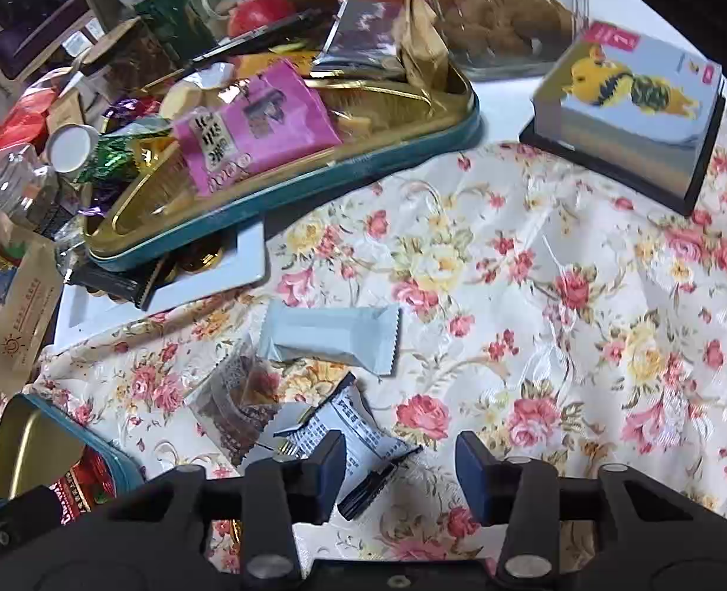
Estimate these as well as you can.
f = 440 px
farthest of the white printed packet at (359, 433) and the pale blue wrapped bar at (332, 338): the pale blue wrapped bar
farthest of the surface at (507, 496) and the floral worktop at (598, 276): the floral worktop at (598, 276)
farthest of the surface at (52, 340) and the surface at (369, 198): the surface at (52, 340)
